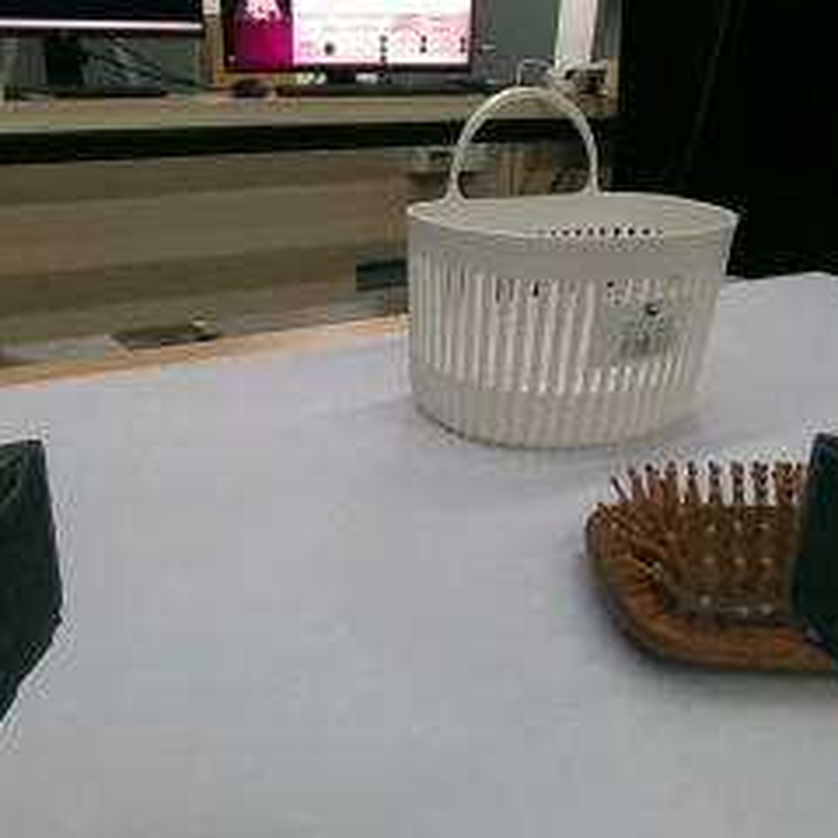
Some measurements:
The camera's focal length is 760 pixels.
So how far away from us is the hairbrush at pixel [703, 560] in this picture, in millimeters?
229 mm.
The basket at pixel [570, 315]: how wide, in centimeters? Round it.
14 cm.
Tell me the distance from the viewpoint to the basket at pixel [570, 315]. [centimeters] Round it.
32 cm.
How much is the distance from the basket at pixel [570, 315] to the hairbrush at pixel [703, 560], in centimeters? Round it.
13 cm.
